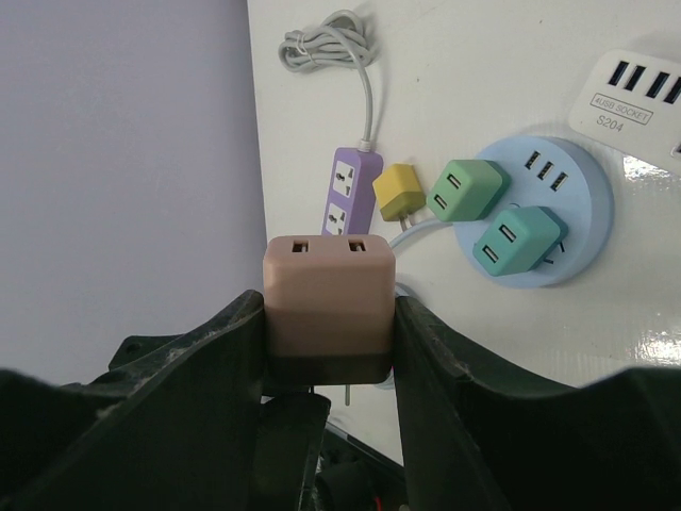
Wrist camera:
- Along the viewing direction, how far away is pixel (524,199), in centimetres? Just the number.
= 28.4
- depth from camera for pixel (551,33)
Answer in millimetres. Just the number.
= 286
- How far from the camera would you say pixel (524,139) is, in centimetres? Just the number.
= 28.0
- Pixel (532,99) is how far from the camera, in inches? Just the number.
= 11.9
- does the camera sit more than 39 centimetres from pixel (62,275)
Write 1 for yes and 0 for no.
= 1
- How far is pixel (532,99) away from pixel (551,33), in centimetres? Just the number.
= 4.4
